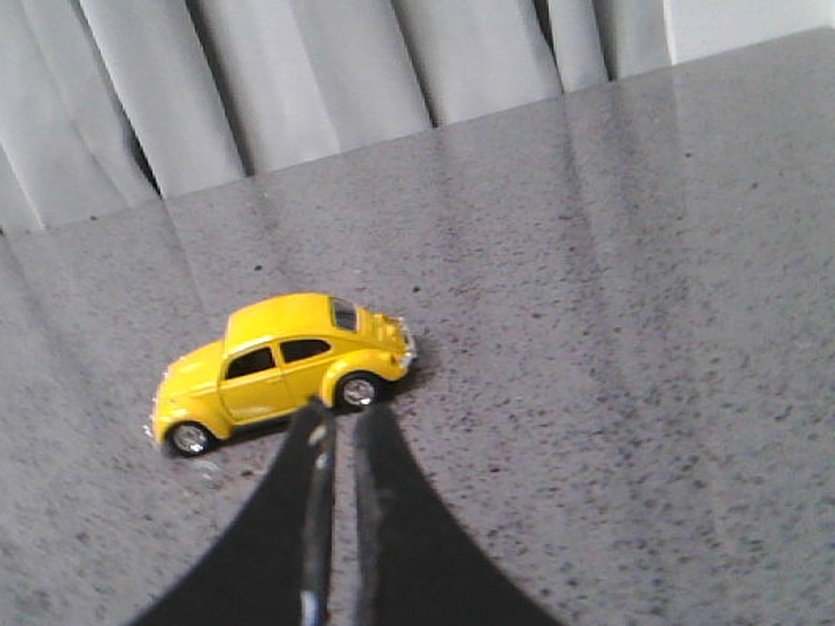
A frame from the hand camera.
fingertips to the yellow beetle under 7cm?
No

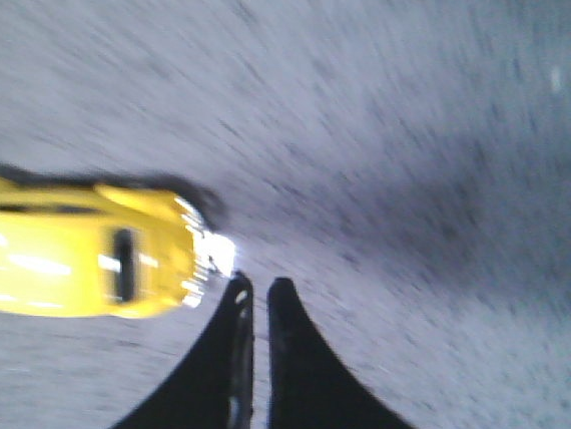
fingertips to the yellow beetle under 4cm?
No

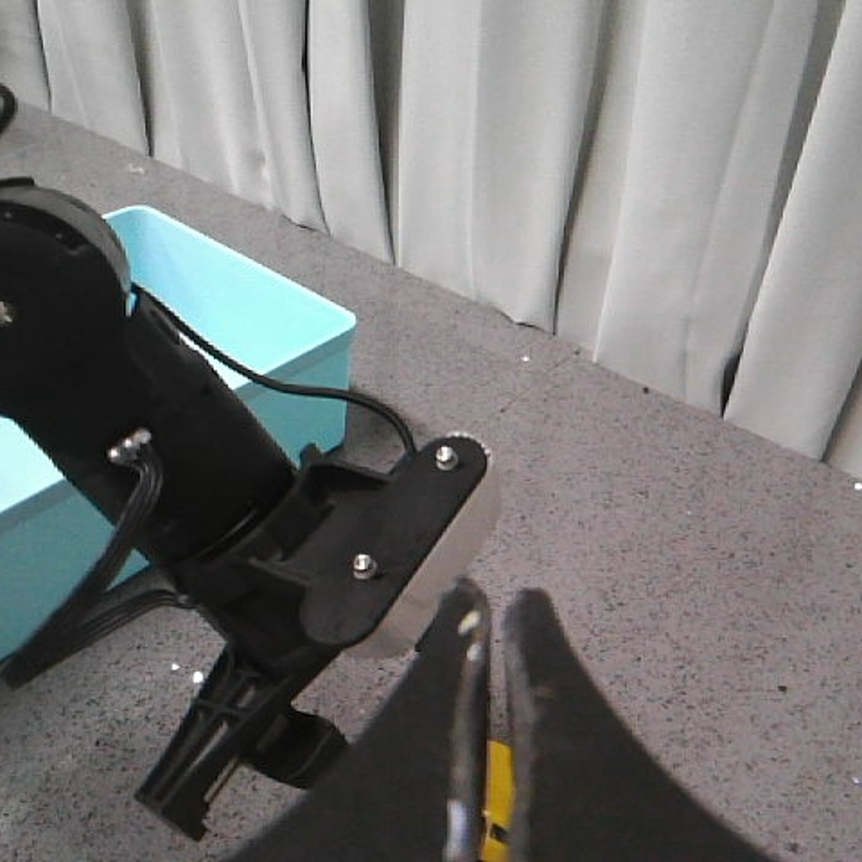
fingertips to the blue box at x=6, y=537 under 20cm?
No

